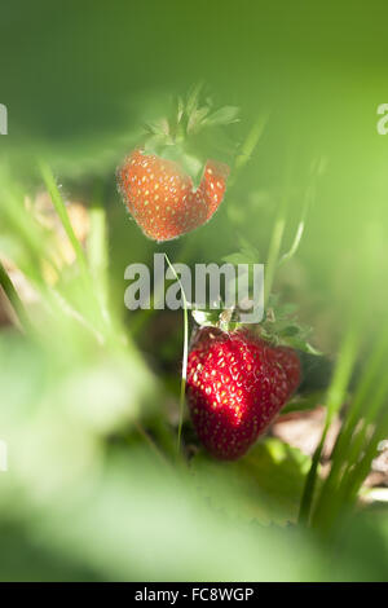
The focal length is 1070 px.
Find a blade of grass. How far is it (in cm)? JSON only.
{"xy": [330, 413], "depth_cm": 29.6}
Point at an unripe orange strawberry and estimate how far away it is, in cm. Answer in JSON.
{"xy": [168, 194], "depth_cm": 28.8}
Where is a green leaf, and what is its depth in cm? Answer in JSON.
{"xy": [255, 483], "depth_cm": 31.1}
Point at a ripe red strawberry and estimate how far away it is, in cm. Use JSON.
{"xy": [237, 388], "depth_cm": 29.6}
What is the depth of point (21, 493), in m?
0.267
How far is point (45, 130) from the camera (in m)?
0.179
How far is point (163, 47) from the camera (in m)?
0.160
